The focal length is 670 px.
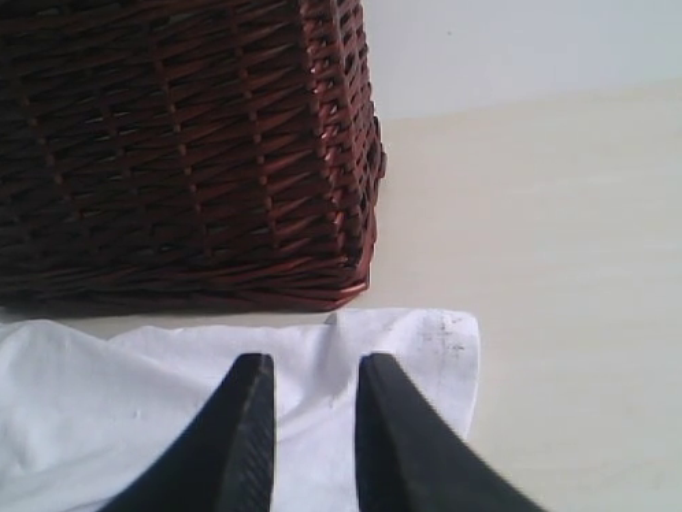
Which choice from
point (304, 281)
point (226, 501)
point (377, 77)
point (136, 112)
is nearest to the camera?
point (226, 501)

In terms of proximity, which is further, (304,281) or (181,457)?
(304,281)

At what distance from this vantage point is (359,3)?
41.1cm

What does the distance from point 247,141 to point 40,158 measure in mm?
126

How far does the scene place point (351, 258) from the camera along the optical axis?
1.387 ft

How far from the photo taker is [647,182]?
1.628 ft

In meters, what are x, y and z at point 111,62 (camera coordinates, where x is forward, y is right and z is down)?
(0.350, -0.122, -0.103)

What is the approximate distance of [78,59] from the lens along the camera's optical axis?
35.1 centimetres

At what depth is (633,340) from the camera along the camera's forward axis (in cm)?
37.4

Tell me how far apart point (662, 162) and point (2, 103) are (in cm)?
45.5

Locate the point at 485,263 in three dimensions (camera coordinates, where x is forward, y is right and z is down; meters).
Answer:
(0.444, 0.094, 0.005)

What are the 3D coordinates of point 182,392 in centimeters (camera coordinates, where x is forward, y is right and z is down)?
(37.1, -8.6, 7.4)

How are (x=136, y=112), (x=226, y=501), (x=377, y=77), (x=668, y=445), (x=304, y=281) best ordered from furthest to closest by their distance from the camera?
(x=377, y=77) > (x=304, y=281) > (x=136, y=112) > (x=668, y=445) > (x=226, y=501)

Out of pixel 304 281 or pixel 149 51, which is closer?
pixel 149 51

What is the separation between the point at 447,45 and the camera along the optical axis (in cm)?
61.0

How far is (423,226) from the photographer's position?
490 mm

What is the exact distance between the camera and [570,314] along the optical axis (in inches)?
15.58

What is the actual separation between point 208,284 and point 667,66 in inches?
18.39

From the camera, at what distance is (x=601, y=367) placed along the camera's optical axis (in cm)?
36.0

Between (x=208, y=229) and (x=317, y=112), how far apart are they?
103 millimetres

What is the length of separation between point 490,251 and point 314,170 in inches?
5.57

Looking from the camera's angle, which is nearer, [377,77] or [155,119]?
[155,119]
